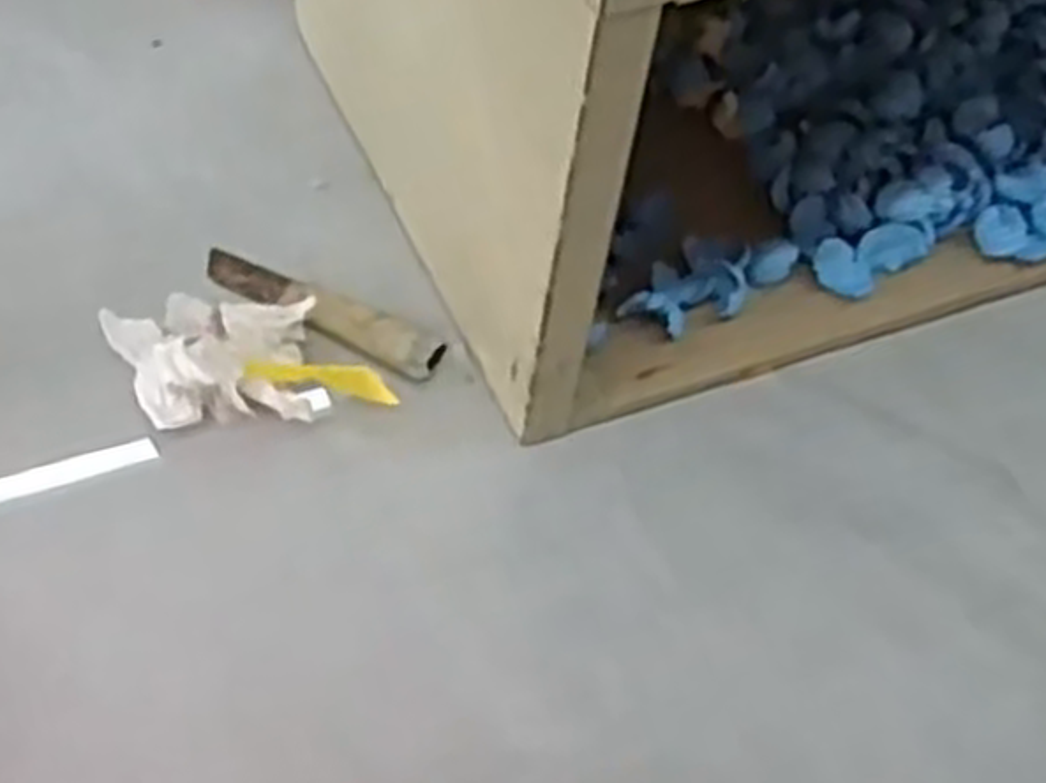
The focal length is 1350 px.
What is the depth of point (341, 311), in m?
0.579
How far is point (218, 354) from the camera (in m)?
0.534
